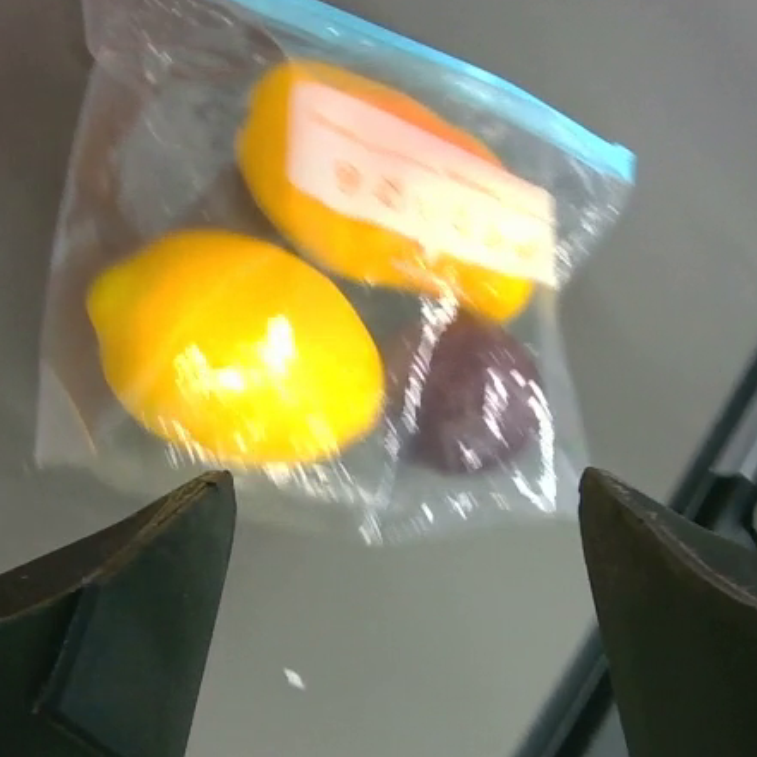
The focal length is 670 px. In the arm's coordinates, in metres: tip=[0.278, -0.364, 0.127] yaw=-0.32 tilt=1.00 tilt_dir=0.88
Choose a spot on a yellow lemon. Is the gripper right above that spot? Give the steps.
Yellow lemon: pixel (234, 349)
Where the gripper would land: (309, 470)
Gap right in the picture ≈ -0.026 m
Gap up in the picture ≈ 0.034 m
Picture right, in the arm's axes = (cos(yaw), sin(yaw)) = (cos(-0.32), sin(-0.32)) = (0.949, -0.315)
Picture up, in the arm's axes = (-sin(yaw), cos(yaw)) = (0.315, 0.949)
Move = gap right * picture right + gap up * picture up = -0.026 * (0.949, -0.315) + 0.034 * (0.315, 0.949) = (-0.014, 0.040) m
Goal = tip + move = (0.278, -0.364) + (-0.014, 0.040) = (0.264, -0.324) m
Distance to move = sqrt((-0.014)^2 + 0.040^2) = 0.042 m
Lined up (within 0.02 m)? 0.042 >= 0.02, so no
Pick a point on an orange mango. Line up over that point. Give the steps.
Orange mango: pixel (383, 184)
Where the gripper would land: (309, 470)
Gap right in the picture ≈ 0.018 m
Gap up in the picture ≈ 0.085 m
Picture right, in the arm's axes = (cos(yaw), sin(yaw)) = (cos(-0.32), sin(-0.32)) = (0.949, -0.315)
Picture up, in the arm's axes = (-sin(yaw), cos(yaw)) = (0.315, 0.949)
Move = gap right * picture right + gap up * picture up = 0.018 * (0.949, -0.315) + 0.085 * (0.315, 0.949) = (0.044, 0.075) m
Goal = tip + move = (0.278, -0.364) + (0.044, 0.075) = (0.322, -0.289) m
Distance to move = sqrt(0.044^2 + 0.075^2) = 0.087 m
Already lined up (within 0.02 m)? 0.087 >= 0.02, so no
